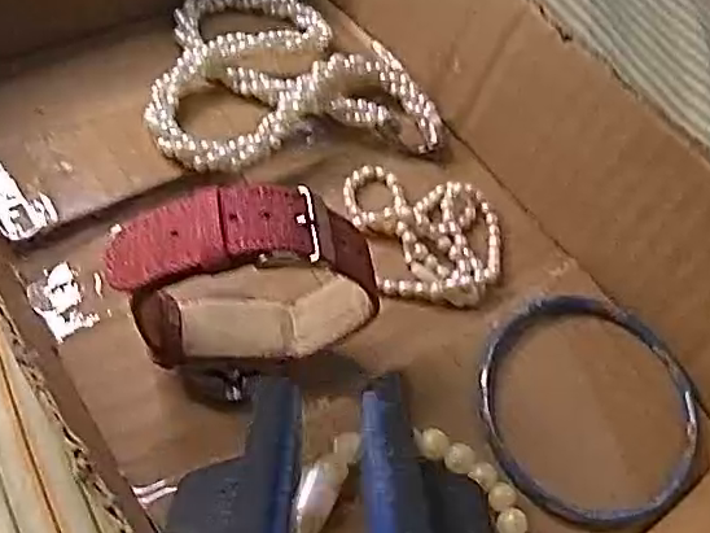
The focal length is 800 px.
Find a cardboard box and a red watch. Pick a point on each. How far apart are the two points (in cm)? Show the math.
Cardboard box: pixel (38, 1), depth: about 25.7 cm
Red watch: pixel (218, 230), depth: about 16.6 cm
Difference across the image: about 10.7 cm
Depth difference = 25.7 - 16.6 = 9.1 cm
Straight-line distance = sqrt(difference across the image^2 + depth difference^2) = sqrt(10.7^2 + 9.1^2) = 14.0 cm
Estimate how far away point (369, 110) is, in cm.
26.6
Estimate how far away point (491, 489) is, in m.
0.19
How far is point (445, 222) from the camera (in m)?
0.25
